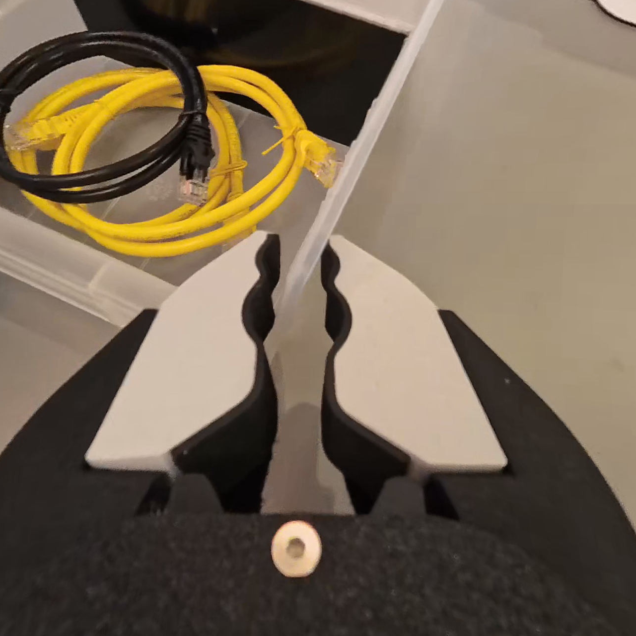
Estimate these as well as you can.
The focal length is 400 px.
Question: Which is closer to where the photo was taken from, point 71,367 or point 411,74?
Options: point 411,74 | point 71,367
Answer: point 71,367

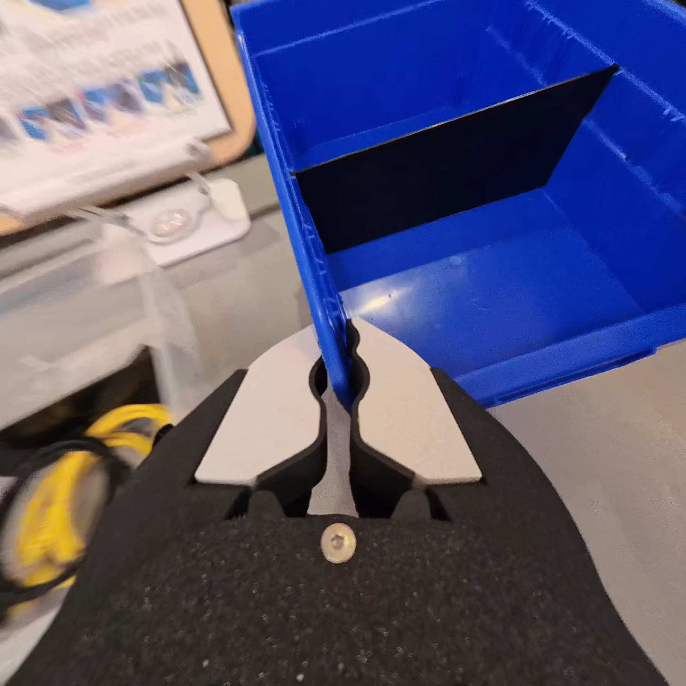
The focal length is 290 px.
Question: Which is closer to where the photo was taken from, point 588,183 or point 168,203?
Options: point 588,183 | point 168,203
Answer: point 588,183

